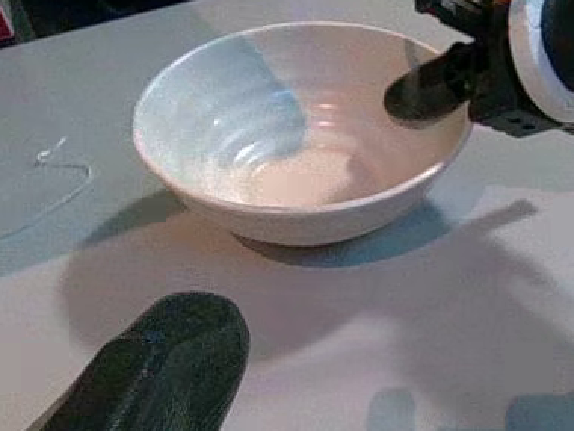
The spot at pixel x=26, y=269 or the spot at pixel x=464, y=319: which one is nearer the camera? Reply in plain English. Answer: The closer one is the spot at pixel x=464, y=319.
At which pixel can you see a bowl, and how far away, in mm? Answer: x=302, y=127, 366 millimetres
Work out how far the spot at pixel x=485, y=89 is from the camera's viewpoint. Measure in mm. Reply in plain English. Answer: About 259 millimetres.
